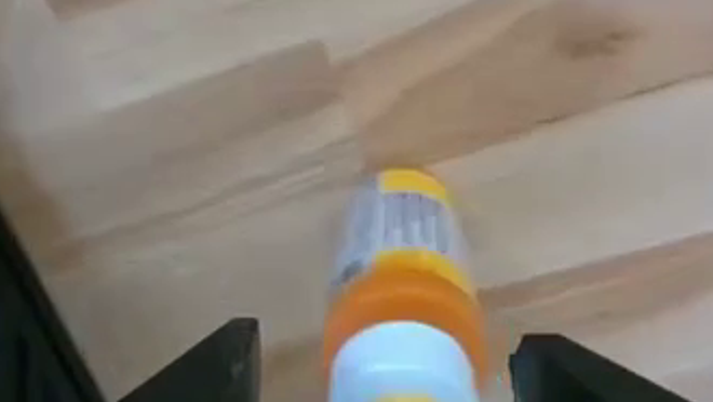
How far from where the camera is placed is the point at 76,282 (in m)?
0.223

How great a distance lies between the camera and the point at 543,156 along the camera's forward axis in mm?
201

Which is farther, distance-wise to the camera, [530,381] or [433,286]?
[433,286]

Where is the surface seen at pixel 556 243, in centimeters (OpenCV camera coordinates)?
(5.9, 1.3, 21.0)

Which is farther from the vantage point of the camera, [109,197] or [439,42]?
[109,197]

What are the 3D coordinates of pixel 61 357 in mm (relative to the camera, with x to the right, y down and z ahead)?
(-95, 50, 219)

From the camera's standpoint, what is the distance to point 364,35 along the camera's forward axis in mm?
191

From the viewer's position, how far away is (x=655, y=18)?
0.611ft

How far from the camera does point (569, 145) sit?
19.9 cm

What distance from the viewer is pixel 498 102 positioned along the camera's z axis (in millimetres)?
196

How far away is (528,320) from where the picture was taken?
219 millimetres

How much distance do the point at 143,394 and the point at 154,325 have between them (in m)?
0.159

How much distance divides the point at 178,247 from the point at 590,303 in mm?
129

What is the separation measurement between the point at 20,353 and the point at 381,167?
4.72 inches

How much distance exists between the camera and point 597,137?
198 millimetres

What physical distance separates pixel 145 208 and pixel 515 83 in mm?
115

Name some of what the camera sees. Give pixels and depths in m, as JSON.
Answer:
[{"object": "single orange-labelled bottle", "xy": [400, 299], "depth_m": 0.127}]

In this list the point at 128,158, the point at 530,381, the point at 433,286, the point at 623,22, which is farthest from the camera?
the point at 128,158
